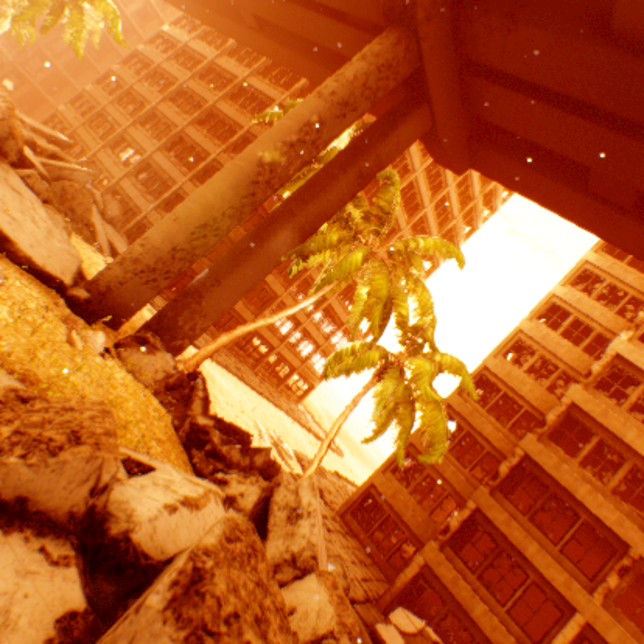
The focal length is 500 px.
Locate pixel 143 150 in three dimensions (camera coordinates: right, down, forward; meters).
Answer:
(-13.36, -13.02, 36.05)

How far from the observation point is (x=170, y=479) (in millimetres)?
7154

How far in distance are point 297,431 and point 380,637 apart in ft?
70.8

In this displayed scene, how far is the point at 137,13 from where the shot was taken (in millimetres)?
51498

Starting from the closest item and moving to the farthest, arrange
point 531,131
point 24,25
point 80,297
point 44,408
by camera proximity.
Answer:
point 44,408, point 80,297, point 531,131, point 24,25

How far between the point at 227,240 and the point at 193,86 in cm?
1519

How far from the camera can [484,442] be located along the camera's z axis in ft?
90.0

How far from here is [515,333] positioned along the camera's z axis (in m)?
29.1

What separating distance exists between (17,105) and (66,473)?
197 feet

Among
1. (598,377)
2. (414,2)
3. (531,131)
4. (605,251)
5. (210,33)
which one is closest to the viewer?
(414,2)

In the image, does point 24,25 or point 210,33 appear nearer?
point 24,25

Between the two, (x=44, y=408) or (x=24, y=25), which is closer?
(x=44, y=408)

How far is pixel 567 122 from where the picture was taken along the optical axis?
1523 centimetres

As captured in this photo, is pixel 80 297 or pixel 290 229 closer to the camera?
pixel 80 297

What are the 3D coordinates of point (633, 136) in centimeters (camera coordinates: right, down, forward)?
(913, -547, 1385)

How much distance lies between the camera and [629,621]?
18.8 m

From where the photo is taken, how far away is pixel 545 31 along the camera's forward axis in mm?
13181

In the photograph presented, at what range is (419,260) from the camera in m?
20.3

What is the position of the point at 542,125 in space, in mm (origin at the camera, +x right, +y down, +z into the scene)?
(7556, -6784, 16218)

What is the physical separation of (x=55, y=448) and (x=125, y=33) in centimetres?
6366

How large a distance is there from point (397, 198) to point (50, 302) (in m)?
11.6

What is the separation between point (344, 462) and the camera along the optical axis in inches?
2038

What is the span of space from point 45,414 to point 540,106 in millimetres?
16512
